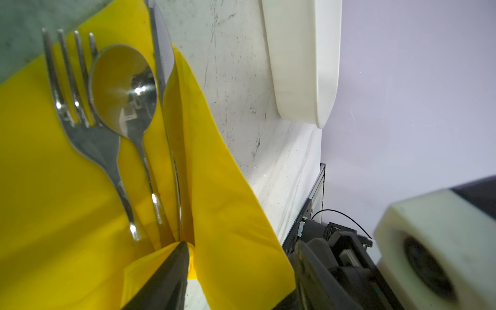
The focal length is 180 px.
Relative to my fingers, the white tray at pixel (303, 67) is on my right.
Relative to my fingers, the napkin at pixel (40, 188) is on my left.
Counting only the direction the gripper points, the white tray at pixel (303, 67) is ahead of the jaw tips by 17.3 centimetres.
